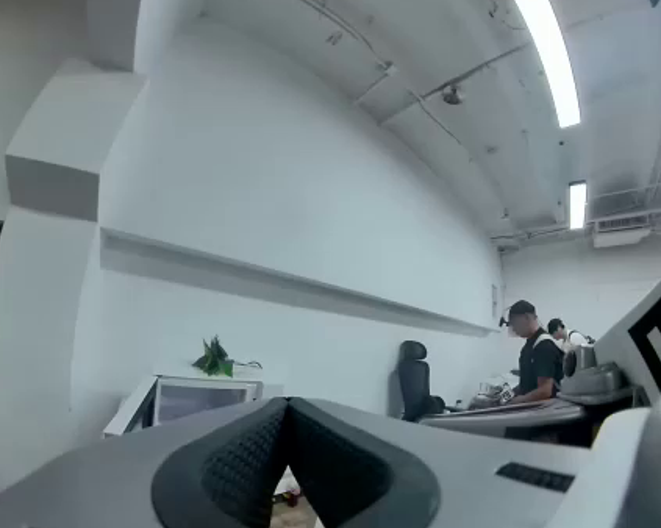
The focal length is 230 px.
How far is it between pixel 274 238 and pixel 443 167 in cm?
235.7

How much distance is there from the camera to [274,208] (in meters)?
1.147

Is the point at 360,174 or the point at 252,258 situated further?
the point at 360,174

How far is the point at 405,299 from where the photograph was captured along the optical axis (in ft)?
5.737

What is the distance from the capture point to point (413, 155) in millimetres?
2329

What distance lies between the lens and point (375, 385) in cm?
166.4

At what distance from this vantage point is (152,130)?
2.642ft

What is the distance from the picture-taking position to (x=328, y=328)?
4.777 feet

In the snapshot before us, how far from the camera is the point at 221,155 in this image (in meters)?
1.010

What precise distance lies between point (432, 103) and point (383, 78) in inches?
19.62

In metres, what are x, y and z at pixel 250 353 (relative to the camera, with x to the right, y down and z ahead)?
(-0.401, 0.463, 1.104)

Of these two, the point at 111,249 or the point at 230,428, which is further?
the point at 111,249

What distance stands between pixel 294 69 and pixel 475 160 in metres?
2.065

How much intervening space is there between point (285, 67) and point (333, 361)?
6.769 feet

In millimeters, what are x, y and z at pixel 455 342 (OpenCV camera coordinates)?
(1527, 914, 2656)

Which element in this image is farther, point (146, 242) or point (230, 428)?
point (146, 242)

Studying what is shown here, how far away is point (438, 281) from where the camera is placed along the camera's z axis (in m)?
2.148
